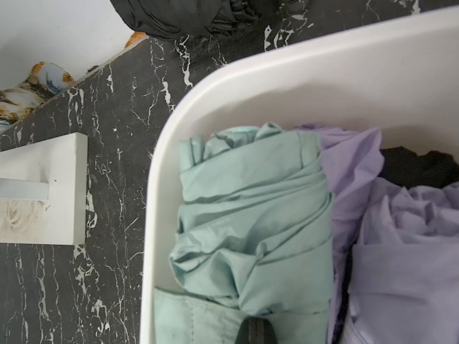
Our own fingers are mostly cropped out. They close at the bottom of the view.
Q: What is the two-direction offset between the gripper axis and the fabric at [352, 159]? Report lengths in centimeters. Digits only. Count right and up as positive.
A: (+4.3, +5.5)
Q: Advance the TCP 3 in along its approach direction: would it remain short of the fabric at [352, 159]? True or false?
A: false
